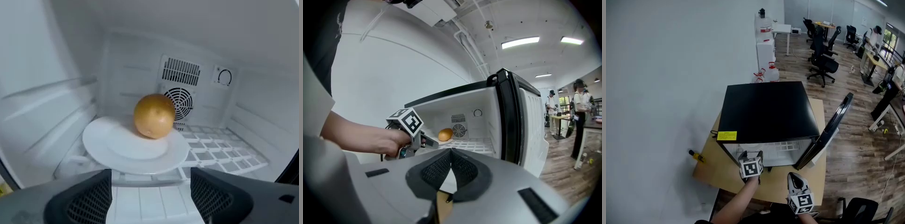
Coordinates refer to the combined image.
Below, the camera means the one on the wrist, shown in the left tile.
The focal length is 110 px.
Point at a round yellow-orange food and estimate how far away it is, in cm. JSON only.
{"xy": [153, 116], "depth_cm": 15.5}
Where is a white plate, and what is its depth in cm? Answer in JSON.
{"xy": [134, 148], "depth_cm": 14.9}
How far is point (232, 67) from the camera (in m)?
0.234
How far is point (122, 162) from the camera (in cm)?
11.9
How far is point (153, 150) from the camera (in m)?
0.153
